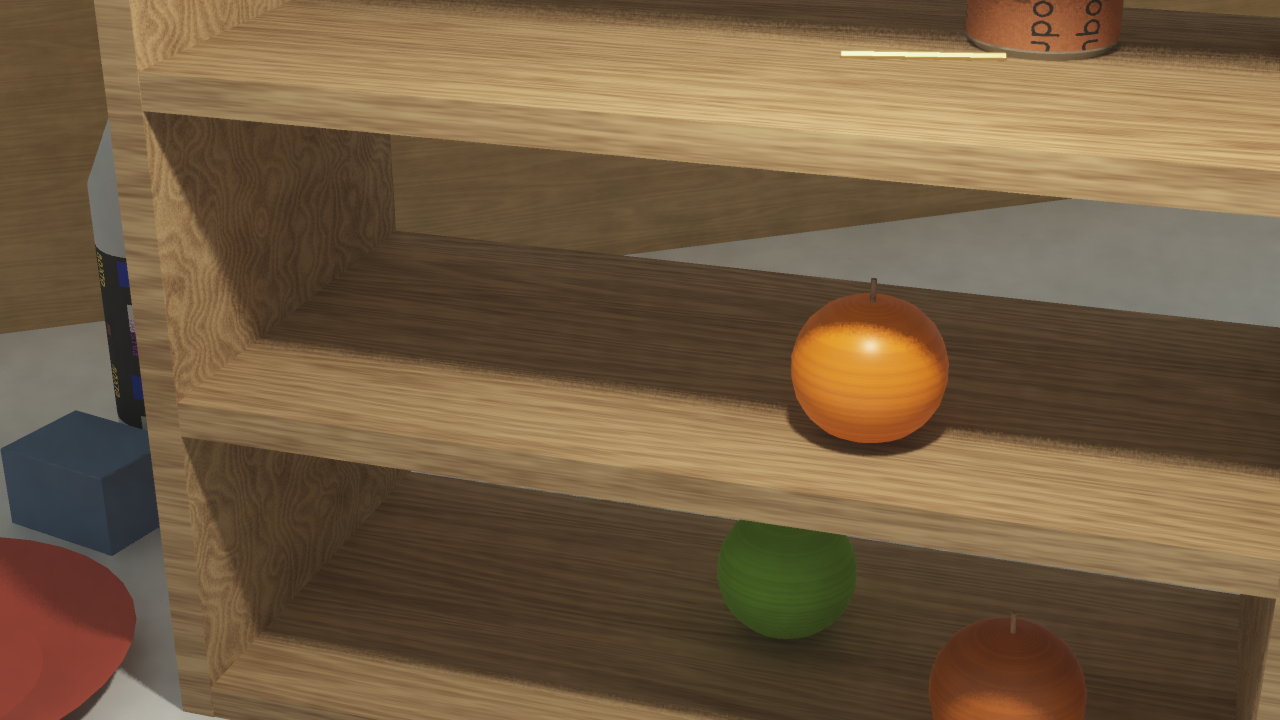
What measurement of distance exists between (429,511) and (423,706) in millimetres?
193

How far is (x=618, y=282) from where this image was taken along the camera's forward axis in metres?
0.960

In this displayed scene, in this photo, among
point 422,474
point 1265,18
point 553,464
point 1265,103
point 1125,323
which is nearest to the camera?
point 1265,103

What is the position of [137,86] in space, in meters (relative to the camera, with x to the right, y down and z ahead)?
(-0.210, -0.114, 0.767)

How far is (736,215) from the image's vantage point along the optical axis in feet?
4.900

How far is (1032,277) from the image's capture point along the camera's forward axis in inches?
56.16

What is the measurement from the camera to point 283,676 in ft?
2.948

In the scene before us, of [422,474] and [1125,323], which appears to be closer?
[1125,323]

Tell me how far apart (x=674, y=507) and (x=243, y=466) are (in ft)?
0.797

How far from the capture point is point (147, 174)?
0.783 metres

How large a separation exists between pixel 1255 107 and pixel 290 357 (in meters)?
0.447

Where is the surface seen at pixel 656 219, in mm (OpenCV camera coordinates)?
(13, -113, 1471)

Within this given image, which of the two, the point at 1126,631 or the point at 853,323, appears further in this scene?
the point at 1126,631

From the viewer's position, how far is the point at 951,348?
88.1 centimetres

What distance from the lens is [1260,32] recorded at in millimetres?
820

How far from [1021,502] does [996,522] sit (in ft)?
0.063

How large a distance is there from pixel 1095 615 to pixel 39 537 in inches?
23.34

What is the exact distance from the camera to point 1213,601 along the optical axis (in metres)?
0.959

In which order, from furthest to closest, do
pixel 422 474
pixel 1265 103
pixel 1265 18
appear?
pixel 422 474, pixel 1265 18, pixel 1265 103

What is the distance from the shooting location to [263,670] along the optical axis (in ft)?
2.964

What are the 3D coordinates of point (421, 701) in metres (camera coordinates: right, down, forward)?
(-0.105, 0.164, 0.879)

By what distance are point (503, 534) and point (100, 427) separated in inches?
9.94

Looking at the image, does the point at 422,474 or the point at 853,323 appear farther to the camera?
the point at 422,474
